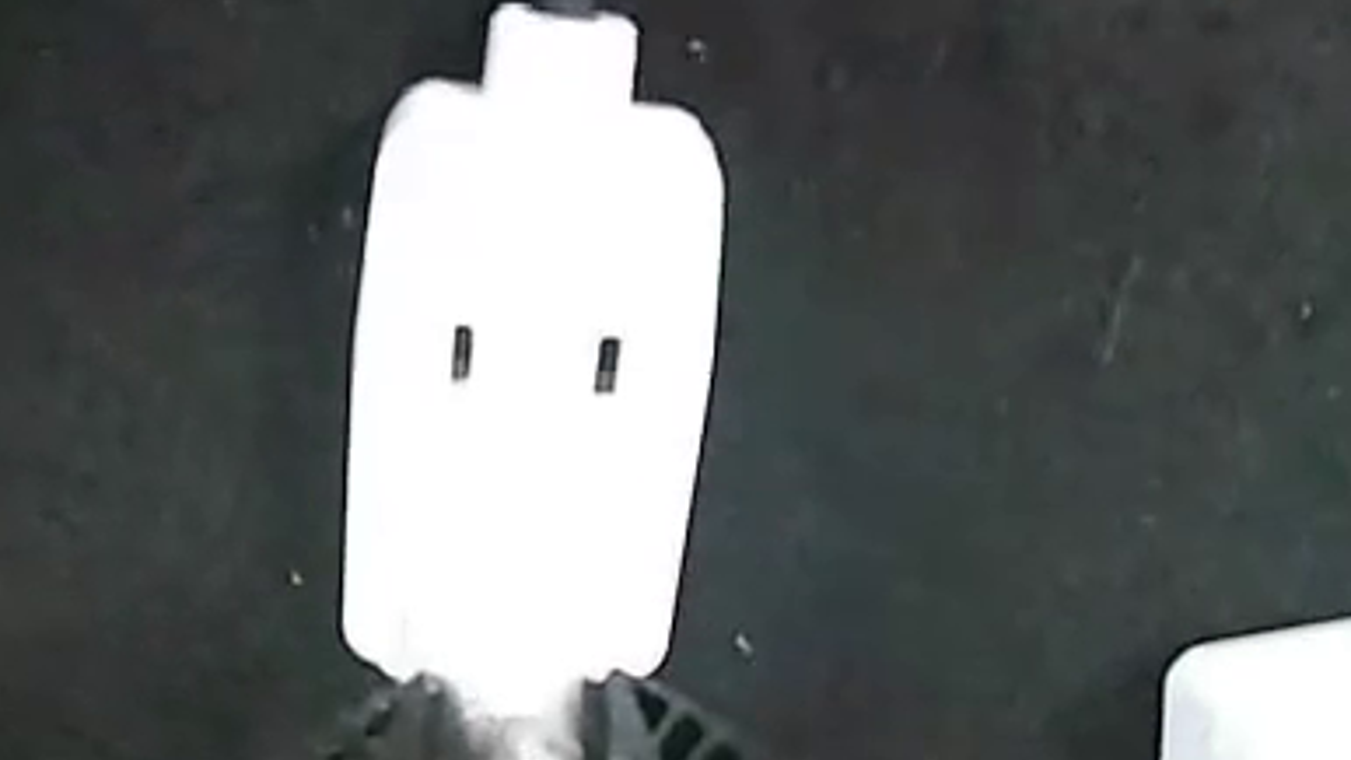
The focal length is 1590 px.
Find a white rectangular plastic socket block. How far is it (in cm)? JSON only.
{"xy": [540, 295], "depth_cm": 13.2}
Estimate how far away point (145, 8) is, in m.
0.136
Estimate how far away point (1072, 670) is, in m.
0.173
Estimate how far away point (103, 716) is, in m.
0.164
